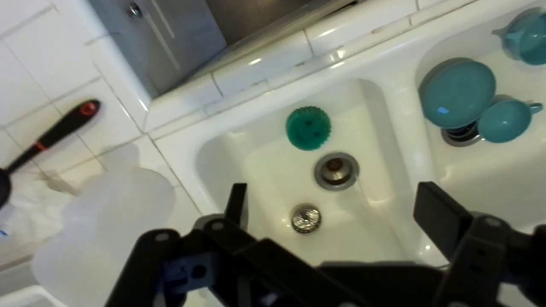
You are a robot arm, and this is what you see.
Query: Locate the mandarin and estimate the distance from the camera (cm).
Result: I can't tell, because I don't see any mandarin.
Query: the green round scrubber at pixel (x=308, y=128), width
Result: 10.1 centimeters
